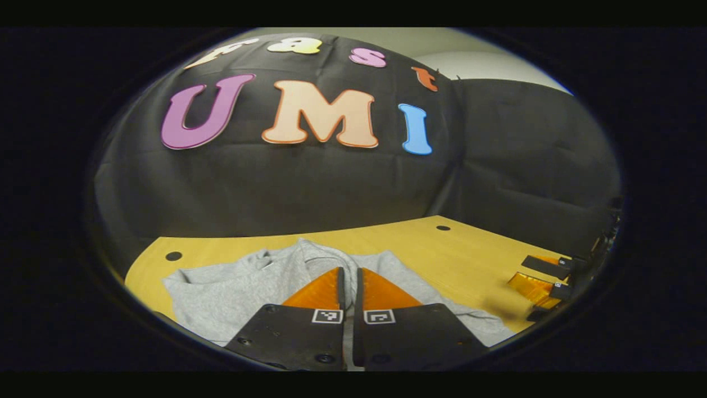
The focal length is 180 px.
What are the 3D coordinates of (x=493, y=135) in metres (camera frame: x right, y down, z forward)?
(0.784, -0.418, 0.726)

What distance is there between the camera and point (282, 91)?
1.493 feet

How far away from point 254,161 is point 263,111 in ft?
0.61

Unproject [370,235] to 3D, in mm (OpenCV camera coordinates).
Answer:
(59, 141, 604)

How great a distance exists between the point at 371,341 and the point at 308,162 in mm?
578

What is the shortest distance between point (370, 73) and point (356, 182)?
0.55 meters

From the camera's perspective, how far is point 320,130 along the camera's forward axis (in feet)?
1.75

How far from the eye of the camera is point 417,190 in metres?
0.73

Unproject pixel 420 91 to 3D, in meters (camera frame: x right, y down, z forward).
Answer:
(0.315, -0.586, 0.667)

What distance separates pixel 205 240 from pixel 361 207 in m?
0.59

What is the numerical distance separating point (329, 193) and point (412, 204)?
0.36 metres

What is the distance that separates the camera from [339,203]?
62.0 cm

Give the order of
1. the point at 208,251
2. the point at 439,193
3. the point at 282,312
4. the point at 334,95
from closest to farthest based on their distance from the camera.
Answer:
the point at 282,312 → the point at 208,251 → the point at 334,95 → the point at 439,193

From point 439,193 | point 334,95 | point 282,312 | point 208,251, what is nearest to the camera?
point 282,312

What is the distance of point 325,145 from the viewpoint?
570mm

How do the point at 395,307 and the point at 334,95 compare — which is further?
the point at 334,95

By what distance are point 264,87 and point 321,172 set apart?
0.40 metres

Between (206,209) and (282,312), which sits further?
(206,209)

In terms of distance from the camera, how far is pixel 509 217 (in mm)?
704

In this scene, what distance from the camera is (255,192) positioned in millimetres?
530

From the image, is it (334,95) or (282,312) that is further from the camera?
(334,95)

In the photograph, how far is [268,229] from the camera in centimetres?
56.0

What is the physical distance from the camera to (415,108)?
664 millimetres
